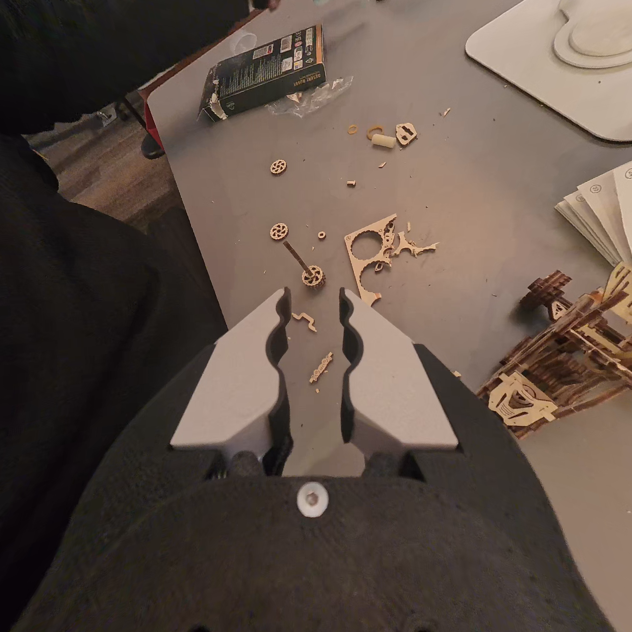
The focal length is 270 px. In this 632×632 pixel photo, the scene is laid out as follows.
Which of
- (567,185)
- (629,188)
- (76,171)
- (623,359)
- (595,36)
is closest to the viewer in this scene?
(623,359)

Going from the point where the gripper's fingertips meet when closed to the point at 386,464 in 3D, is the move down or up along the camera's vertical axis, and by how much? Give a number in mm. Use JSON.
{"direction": "down", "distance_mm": 47}

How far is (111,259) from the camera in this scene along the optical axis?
0.233 m

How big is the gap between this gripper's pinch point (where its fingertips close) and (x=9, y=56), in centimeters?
41.2

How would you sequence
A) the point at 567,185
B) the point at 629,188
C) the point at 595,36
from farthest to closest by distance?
the point at 595,36 → the point at 567,185 → the point at 629,188

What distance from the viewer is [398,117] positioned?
0.311 m

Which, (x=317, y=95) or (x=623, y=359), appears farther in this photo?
(x=317, y=95)

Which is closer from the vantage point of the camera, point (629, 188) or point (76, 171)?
point (629, 188)

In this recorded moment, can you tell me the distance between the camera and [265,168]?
13.68 inches

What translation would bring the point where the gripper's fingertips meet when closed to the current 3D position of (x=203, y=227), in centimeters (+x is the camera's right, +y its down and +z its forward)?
(-14.6, -10.0, 19.1)

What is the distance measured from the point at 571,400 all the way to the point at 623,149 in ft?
0.756

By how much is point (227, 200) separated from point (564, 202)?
35.2 cm

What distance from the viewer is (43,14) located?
264 mm

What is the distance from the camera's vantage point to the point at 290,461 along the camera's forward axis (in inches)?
8.80

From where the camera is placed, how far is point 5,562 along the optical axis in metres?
0.145

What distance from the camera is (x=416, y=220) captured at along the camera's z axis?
0.263 meters

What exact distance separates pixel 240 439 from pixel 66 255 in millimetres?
232

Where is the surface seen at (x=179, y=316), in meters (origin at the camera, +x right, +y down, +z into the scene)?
(-0.139, 0.001, 0.269)

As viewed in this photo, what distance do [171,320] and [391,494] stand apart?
0.262 metres

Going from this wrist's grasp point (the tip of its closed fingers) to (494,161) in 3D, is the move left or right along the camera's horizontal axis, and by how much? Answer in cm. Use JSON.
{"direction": "right", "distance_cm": 17.4}

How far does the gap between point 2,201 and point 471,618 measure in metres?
0.301

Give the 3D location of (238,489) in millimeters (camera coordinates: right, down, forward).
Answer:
(-15, 33, 51)

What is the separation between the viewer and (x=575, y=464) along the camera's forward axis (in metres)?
0.174

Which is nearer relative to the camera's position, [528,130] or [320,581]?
[320,581]

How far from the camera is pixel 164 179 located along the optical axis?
1.535 meters

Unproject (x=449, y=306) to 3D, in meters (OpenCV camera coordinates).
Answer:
(0.115, -0.008, 0.228)

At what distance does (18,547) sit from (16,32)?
1.454ft
